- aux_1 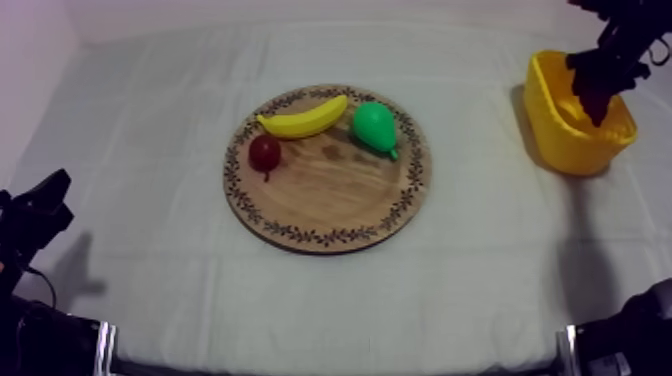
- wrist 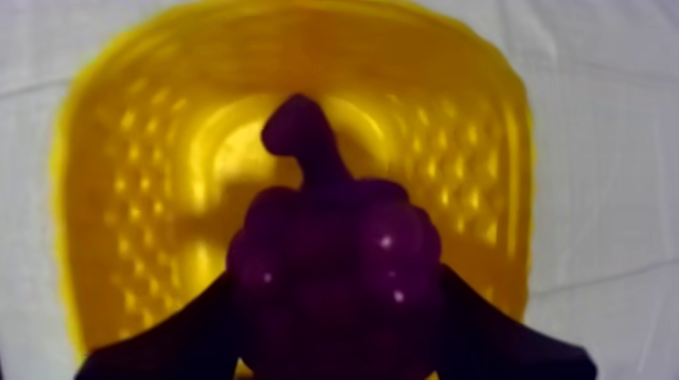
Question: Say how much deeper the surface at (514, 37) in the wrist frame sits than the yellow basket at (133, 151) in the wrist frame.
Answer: 7.9 centimetres

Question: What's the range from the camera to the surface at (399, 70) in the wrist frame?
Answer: 18.3 centimetres

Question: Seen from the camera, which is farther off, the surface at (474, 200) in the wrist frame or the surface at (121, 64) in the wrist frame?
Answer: the surface at (474, 200) in the wrist frame

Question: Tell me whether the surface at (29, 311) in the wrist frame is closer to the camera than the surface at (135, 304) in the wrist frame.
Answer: no

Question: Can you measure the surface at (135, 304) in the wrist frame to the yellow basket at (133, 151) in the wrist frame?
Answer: 6.9 centimetres

